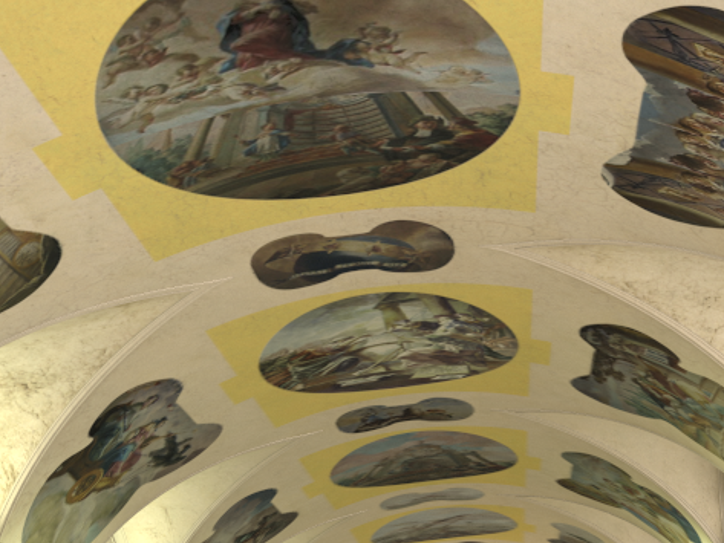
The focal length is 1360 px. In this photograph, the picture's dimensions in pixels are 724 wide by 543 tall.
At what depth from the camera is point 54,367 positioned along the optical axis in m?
16.9

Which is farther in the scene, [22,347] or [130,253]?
[22,347]

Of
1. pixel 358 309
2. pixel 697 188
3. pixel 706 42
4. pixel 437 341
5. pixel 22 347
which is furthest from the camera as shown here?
pixel 437 341

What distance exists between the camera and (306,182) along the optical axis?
1429 centimetres

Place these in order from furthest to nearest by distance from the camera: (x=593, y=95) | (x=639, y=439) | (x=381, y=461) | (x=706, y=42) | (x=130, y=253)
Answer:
(x=381, y=461)
(x=639, y=439)
(x=130, y=253)
(x=593, y=95)
(x=706, y=42)

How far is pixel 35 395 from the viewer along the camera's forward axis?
17.1 meters

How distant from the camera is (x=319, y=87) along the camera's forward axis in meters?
12.4

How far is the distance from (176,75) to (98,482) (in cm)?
941

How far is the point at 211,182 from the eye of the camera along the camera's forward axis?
1387cm

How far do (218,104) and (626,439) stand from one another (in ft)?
44.5

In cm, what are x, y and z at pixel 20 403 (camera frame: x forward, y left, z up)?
(1716, 429, -166)

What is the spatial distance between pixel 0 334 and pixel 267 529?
47.5 ft

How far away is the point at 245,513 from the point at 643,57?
55.5ft

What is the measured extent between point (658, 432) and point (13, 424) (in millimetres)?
9978

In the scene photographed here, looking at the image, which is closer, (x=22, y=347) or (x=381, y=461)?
(x=22, y=347)

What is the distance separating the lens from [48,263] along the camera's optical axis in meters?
14.1

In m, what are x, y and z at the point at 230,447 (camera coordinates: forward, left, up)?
(22.30, 2.17, -2.90)

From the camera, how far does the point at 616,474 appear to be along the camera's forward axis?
25432 millimetres

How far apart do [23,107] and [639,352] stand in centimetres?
971

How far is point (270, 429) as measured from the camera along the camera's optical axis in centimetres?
2241

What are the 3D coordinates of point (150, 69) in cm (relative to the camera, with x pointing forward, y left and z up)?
(1167, 178, 170)

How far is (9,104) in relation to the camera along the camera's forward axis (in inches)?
450

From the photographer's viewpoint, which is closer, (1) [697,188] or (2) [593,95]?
(2) [593,95]
